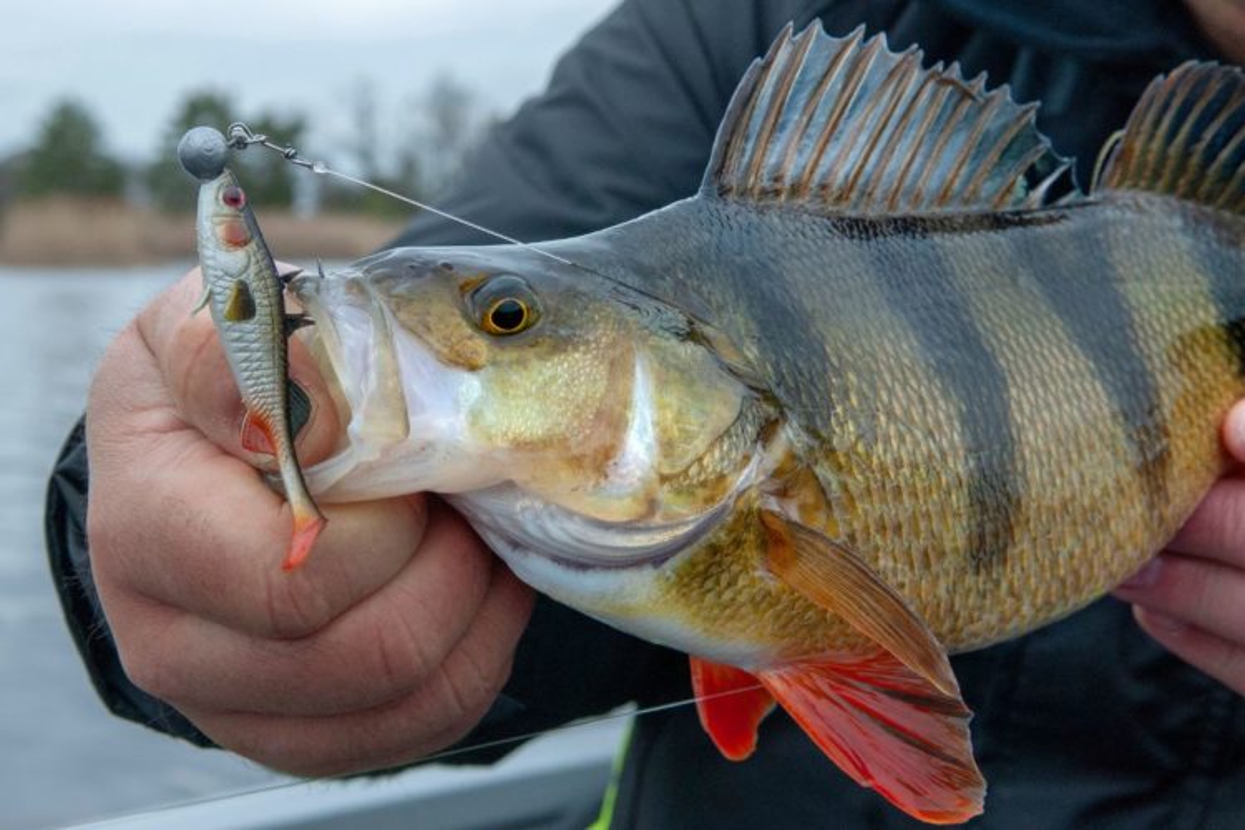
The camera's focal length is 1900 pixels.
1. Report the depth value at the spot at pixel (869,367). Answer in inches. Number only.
19.5
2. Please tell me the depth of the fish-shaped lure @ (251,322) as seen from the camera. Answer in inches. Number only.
15.8
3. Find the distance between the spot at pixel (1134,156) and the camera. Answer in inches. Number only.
23.1
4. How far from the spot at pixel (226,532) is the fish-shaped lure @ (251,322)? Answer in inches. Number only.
2.1
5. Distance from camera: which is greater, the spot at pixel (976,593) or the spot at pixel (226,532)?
spot at pixel (976,593)
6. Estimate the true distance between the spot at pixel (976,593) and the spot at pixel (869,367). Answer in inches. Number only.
2.6
